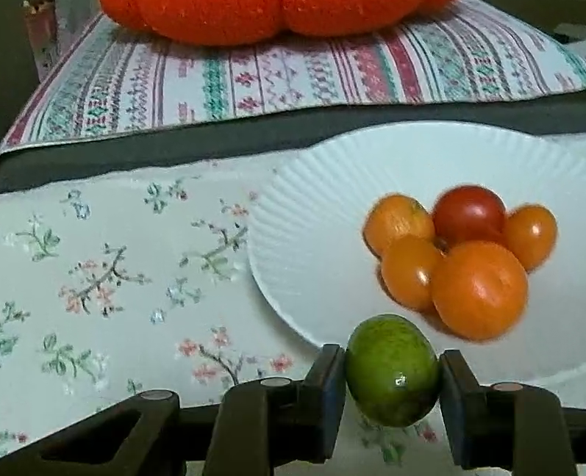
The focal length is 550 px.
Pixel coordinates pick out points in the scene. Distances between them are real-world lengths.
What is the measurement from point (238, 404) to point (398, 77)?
358mm

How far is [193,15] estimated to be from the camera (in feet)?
1.297

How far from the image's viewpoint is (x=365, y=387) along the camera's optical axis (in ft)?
0.464

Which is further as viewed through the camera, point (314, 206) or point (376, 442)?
point (314, 206)

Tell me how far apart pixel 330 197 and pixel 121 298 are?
0.131m

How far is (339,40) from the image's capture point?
44.0 cm

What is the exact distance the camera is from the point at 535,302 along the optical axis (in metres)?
0.252

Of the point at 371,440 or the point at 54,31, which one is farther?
the point at 54,31

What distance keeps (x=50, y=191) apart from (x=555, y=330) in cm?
31.8

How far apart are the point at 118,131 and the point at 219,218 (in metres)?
0.115

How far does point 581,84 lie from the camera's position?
404mm

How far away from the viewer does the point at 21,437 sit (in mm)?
223

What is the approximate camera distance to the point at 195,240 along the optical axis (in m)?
0.328

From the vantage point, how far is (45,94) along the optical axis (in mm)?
428

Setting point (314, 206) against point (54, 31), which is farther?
point (54, 31)

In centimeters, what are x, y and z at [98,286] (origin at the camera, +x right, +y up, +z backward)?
(-11.3, -2.8, -30.2)

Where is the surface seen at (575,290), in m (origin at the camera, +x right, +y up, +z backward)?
(0.139, -0.027, -0.246)

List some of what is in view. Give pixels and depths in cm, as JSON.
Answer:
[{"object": "striped cushion", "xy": [290, 78], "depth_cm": 41.1}, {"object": "green fruit", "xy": [392, 372], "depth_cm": 13.9}, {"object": "floral tablecloth", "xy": [40, 320], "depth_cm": 28.1}]
